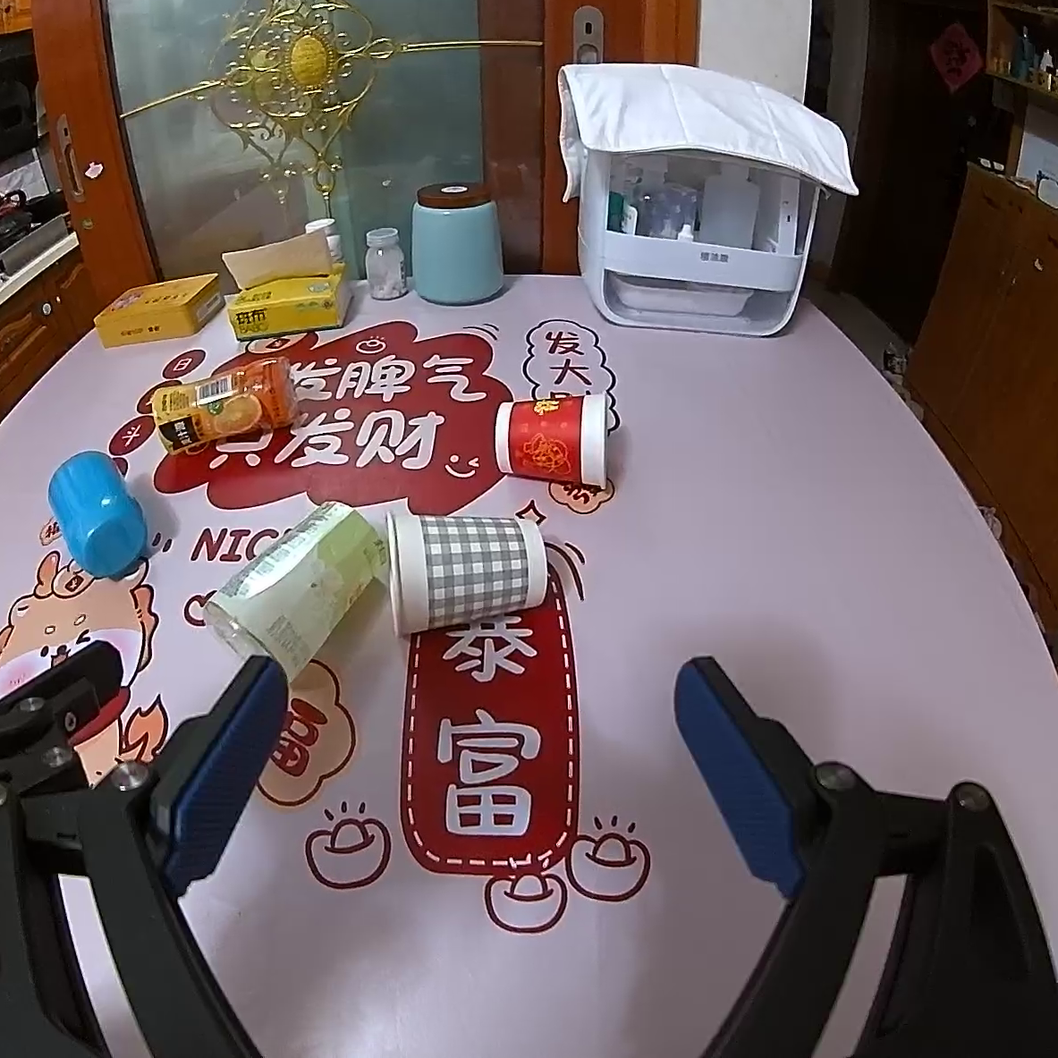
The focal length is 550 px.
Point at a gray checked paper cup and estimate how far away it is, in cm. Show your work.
Location: (456, 571)
Opposite edges: (391, 574), (546, 568)
Size in the image = √((546 − 391)² + (574 − 568)²) = 155 px
Actual size ≈ 8.4 cm
Distance = focal length × actual size ÷ size in the image = 550 × 8.4 ÷ 155 = 29.8 cm
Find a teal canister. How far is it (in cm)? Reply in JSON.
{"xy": [456, 244], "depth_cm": 56.6}
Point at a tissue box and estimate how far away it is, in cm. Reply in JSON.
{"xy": [173, 308], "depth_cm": 59.5}
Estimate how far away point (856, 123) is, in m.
1.829
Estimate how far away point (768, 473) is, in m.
0.411
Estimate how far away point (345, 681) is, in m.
0.301
